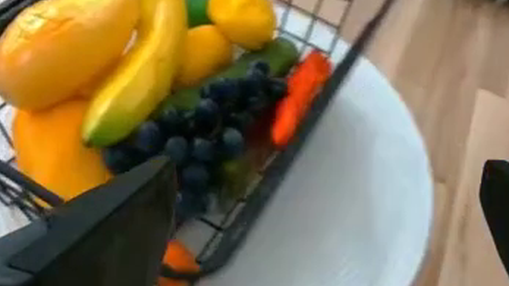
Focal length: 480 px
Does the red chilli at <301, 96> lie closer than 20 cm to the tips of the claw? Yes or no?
no
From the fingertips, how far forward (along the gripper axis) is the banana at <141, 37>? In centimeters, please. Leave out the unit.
24.2
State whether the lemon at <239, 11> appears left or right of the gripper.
left
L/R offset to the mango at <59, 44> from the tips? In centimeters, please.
15.6 to the left
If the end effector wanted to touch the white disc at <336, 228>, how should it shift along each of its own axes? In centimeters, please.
1.9 to the right; 15.7 down; 20.7 forward
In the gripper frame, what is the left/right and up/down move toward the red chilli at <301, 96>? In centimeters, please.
0.8 to the left; 6.6 down
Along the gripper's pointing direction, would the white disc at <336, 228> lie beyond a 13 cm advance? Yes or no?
yes
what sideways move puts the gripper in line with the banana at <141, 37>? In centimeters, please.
12.4 to the left
